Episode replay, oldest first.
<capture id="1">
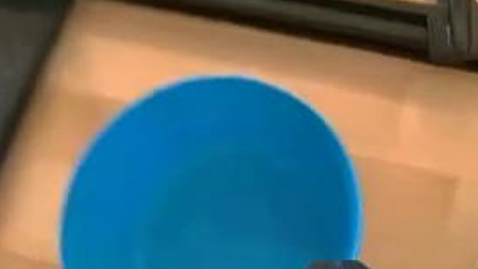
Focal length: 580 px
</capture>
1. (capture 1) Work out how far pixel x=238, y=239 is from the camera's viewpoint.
Roughly 25.7 centimetres.
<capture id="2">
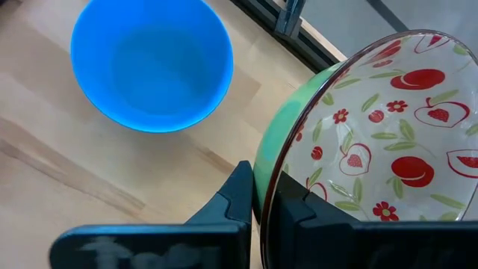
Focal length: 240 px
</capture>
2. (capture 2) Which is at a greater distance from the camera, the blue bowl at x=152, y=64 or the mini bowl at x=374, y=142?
The more distant is the blue bowl.
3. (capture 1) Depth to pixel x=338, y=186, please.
23.3 centimetres or so.
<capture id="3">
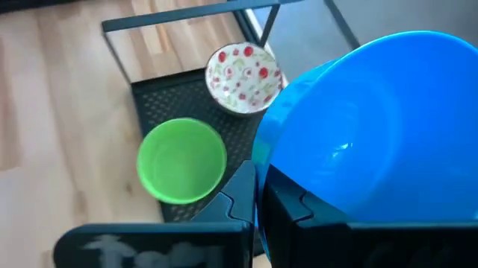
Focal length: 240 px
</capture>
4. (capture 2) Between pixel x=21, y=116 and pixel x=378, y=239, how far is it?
About 25.8 centimetres apart.
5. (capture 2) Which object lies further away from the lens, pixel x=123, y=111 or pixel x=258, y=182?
Pixel x=123, y=111, it's more distant.
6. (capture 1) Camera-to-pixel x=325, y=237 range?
Roughly 24.8 centimetres.
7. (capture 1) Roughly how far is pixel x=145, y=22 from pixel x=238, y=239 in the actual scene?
Around 12.6 centimetres.
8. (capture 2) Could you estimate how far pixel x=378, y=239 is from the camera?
Roughly 3.6 centimetres.
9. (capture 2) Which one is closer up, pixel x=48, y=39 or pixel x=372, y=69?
The closer one is pixel x=372, y=69.
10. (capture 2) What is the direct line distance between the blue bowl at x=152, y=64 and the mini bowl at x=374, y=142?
I get 19.3 centimetres.
